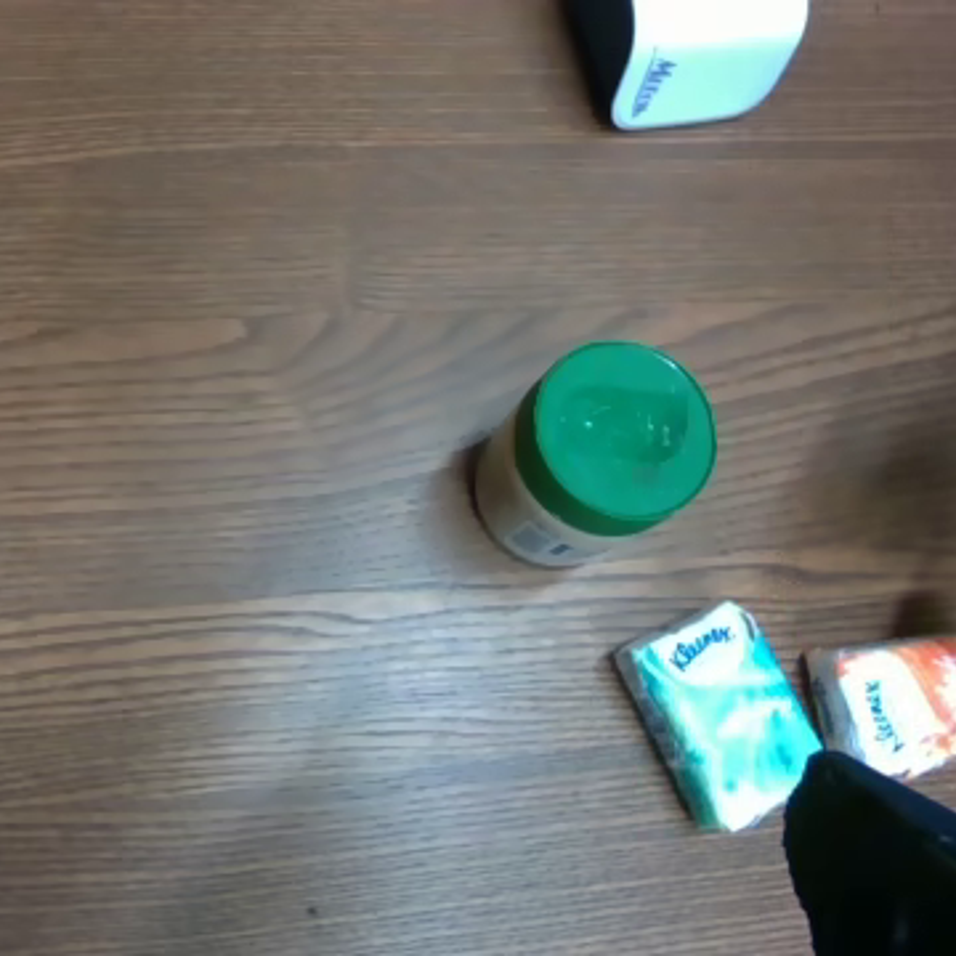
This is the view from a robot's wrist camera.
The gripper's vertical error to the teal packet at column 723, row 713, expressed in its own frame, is 150 millimetres down.
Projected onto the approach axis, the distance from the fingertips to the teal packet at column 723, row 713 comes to 183 millimetres.
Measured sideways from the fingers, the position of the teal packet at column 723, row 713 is 131 millimetres to the right.
